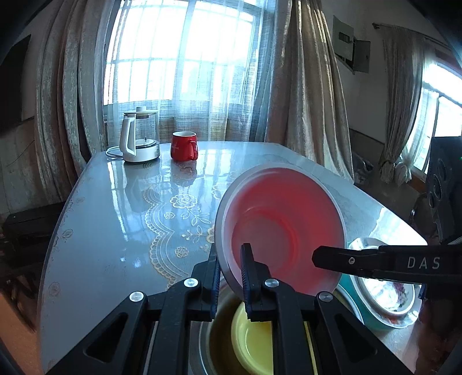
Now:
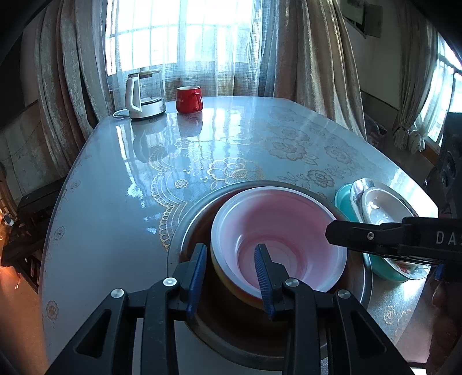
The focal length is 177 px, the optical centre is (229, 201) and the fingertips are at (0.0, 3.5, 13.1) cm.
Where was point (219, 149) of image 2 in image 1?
[208, 201]
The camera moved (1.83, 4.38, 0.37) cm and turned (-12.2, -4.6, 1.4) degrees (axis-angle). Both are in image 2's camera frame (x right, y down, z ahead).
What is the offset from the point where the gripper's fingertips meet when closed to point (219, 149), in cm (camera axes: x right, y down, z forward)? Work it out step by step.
Match in image 1: (208, 201)
Lens distortion: too large to triangulate
Estimated depth ≈ 34.6 cm
Right of the camera ≈ -2.0 cm
Down from the camera ≈ -10.4 cm
From the fingertips = (right, down, depth) − fingertips = (-2.0, -10.4, 34.6) − (0.0, 3.5, 13.1) = (-2.0, -13.9, 21.5) cm
Is that point where the fingertips would close? no
